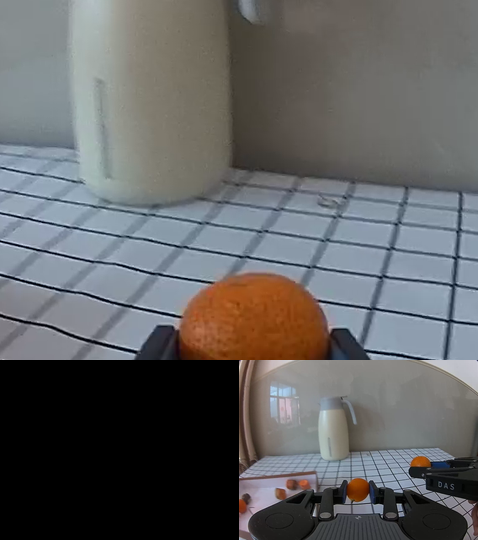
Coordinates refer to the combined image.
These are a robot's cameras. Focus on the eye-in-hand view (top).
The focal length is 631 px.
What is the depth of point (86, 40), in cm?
47.3
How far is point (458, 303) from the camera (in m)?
0.370
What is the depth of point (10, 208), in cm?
51.0
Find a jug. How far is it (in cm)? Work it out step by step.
Location: (150, 58)
Edge pixels: (68, 26), (229, 40)
Apparent size = √((229 − 68)² + (40 − 26)²) = 162 px
Actual size ≈ 13.1 cm
Distance = focal length × actual size ÷ apparent size = 631 × 13.1 ÷ 162 = 51.0 cm
